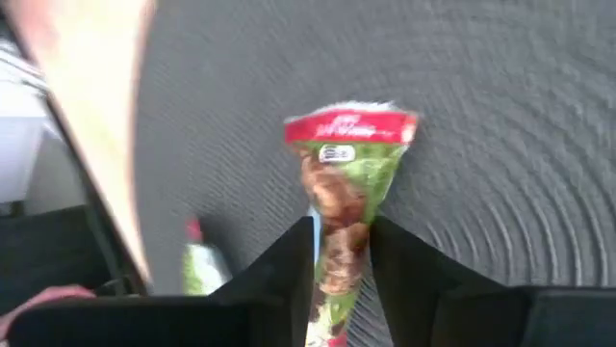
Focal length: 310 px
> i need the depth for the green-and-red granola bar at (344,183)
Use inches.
Around 3.8 in.
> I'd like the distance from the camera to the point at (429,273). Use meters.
Around 0.064 m.
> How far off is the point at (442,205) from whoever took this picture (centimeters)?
Around 10.3 cm.
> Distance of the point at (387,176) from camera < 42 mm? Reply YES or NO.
NO.
